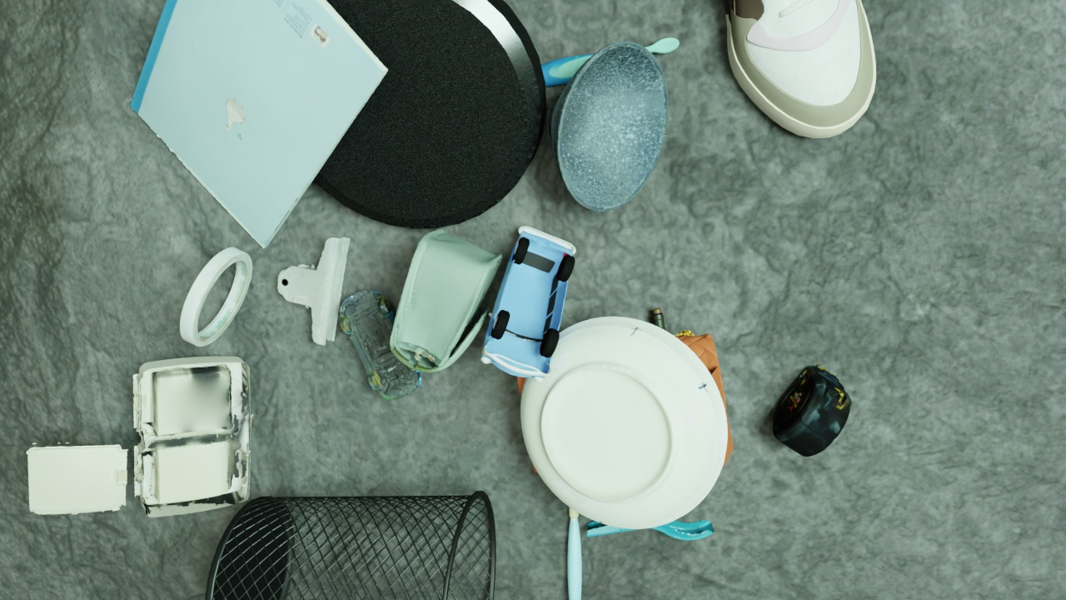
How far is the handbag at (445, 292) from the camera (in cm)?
65.4
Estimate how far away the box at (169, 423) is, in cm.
69.8
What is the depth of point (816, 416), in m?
0.649
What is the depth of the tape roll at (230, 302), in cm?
68.3
